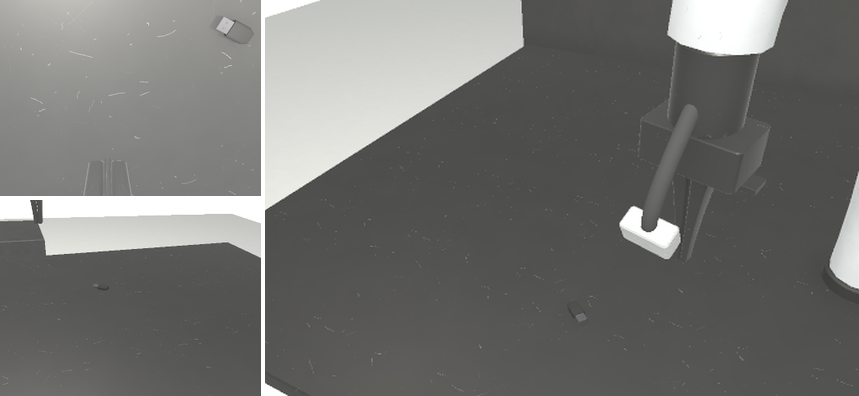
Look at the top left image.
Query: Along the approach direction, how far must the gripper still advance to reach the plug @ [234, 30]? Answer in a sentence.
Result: The along-axis distance from the fingertips to the plug @ [234, 30] works out to 14.4 centimetres.
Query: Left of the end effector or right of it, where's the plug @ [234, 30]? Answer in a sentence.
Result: Relative to the gripper, the plug @ [234, 30] is on the right.
